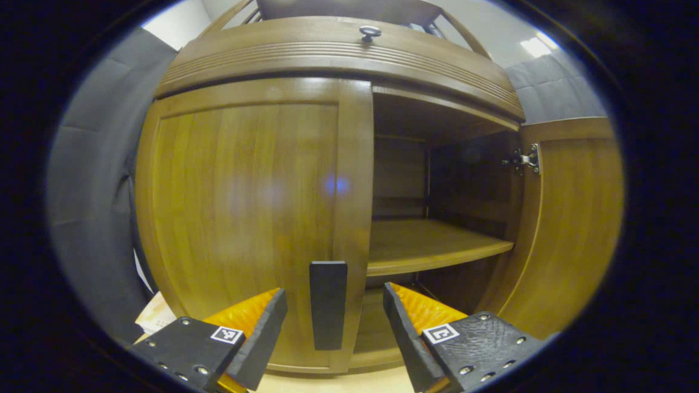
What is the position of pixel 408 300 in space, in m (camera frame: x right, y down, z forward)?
(0.043, 0.083, 0.115)

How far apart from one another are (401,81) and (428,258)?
252 millimetres

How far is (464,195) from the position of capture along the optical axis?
1.398 feet

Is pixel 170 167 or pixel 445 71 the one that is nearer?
pixel 170 167

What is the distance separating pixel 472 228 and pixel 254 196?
0.44 meters

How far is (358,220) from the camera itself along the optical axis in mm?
180

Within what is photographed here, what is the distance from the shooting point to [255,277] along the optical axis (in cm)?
16.7

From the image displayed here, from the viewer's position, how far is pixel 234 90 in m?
0.15

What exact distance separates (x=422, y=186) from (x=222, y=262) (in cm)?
60.9

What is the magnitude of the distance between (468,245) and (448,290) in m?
0.26

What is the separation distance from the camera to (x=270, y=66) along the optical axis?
0.15 metres

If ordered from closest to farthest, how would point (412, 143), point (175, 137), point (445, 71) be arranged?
point (175, 137) → point (445, 71) → point (412, 143)

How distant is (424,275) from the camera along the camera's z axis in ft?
1.90

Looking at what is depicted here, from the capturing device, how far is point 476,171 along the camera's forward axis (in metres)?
0.38

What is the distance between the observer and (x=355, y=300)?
0.18 meters

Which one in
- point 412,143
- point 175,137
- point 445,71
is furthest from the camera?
point 412,143

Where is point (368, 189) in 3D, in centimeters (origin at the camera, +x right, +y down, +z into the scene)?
(1.7, -0.7, 18.1)

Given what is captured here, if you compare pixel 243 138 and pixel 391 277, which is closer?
pixel 243 138

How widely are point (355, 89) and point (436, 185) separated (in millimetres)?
481

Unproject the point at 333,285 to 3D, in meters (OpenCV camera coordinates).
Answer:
(-0.013, 0.093, 0.161)

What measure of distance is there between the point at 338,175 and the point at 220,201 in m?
0.12

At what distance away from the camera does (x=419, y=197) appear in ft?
2.04

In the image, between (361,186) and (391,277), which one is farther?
(391,277)
